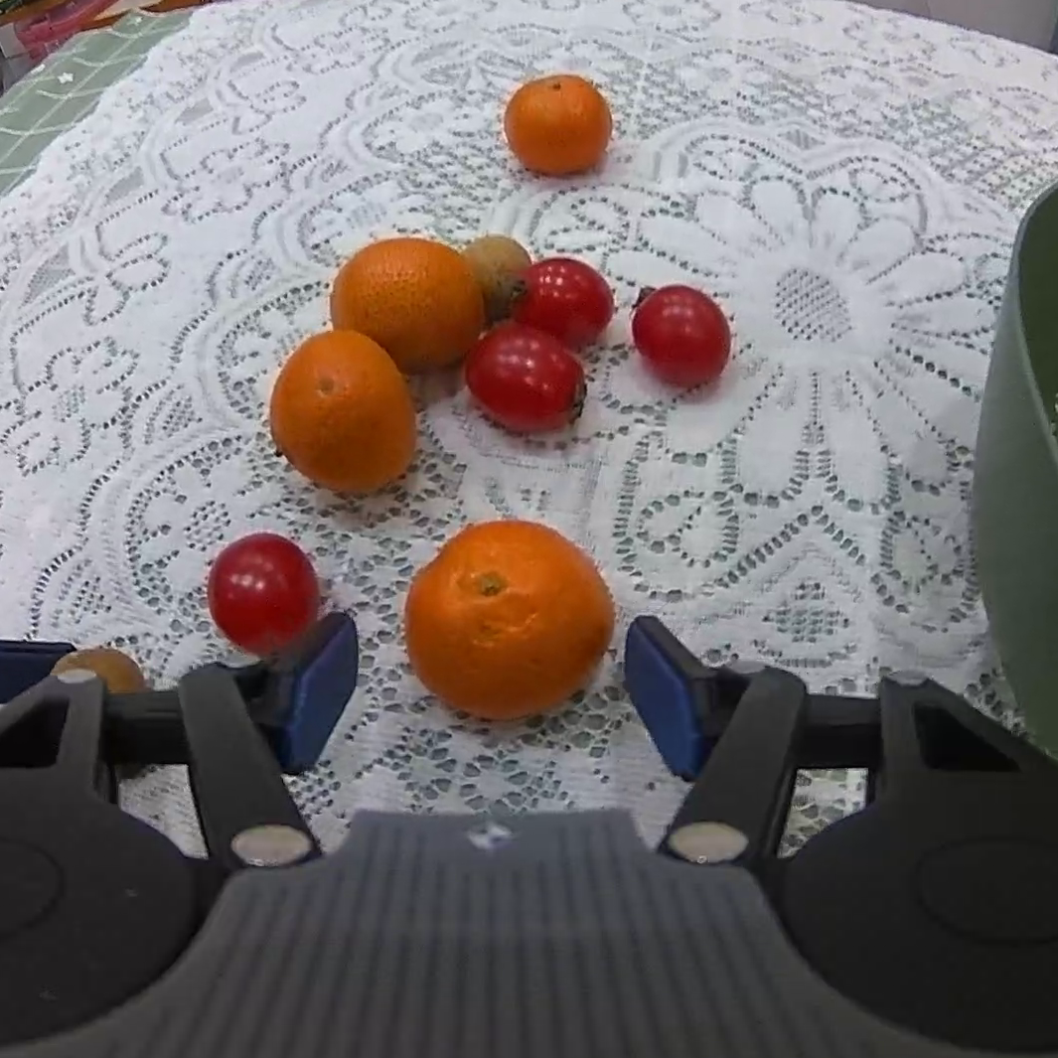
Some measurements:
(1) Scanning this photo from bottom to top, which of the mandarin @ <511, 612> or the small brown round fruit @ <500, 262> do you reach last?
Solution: the small brown round fruit
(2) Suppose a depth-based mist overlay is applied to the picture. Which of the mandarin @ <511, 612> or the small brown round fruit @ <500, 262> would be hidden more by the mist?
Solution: the small brown round fruit
